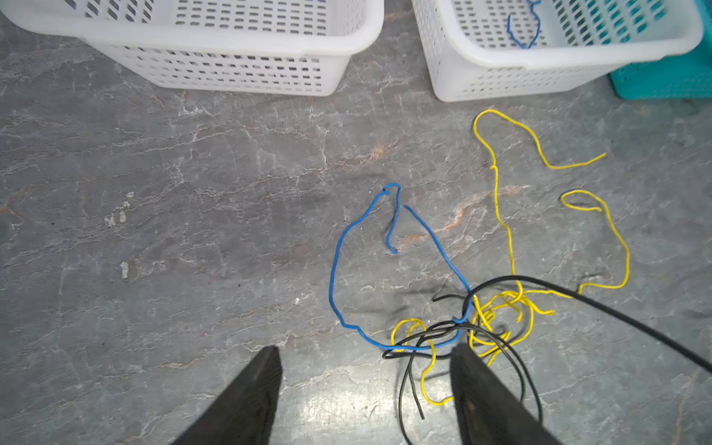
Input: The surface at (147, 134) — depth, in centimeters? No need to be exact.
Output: Approximately 26 cm.
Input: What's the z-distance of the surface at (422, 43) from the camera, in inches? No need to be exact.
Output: The depth is 12 in.
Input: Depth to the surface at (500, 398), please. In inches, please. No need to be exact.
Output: The camera is 3 in from the surface at (500, 398).
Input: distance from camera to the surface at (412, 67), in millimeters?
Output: It's 314 mm away.
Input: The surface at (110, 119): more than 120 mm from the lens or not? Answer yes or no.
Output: yes
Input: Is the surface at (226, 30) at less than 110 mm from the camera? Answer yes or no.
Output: no
